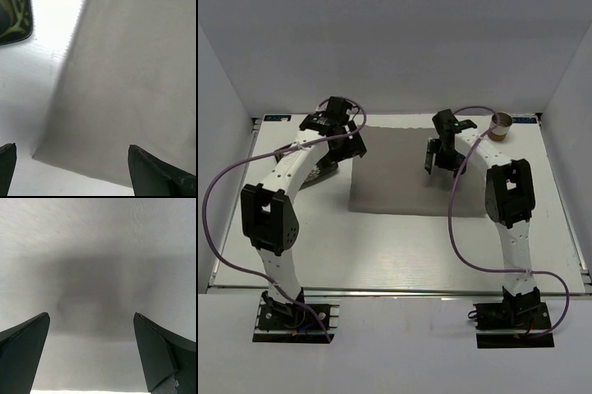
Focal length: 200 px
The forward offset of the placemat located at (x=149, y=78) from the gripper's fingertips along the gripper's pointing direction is 15.5 centimetres.
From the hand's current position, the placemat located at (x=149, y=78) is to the right.
